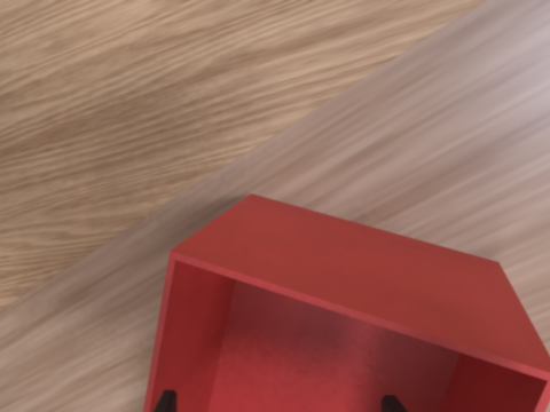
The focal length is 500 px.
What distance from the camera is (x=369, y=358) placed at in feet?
0.736

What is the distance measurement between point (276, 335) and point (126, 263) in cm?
8.4

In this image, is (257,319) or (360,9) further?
(257,319)

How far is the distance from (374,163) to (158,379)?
0.118 m

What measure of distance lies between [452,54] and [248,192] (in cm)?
9.9

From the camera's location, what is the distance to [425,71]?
0.641 ft

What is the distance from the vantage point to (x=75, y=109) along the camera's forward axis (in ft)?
0.775

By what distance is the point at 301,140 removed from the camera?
213 millimetres

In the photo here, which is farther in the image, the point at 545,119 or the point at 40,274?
the point at 40,274

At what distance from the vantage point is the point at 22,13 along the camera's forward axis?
23.1 cm

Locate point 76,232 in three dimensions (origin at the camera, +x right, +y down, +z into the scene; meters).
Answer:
(-0.104, 0.014, 0.252)

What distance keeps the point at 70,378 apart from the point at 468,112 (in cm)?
24.5

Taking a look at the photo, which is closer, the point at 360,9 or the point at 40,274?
the point at 360,9

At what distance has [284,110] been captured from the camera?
0.696 feet

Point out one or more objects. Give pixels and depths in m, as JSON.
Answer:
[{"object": "bin", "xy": [330, 351], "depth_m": 0.228}]

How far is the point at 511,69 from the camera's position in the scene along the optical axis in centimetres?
18.9

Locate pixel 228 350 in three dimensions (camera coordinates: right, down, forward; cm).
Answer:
(-2.3, 7.1, 24.1)

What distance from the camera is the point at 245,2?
0.206 meters
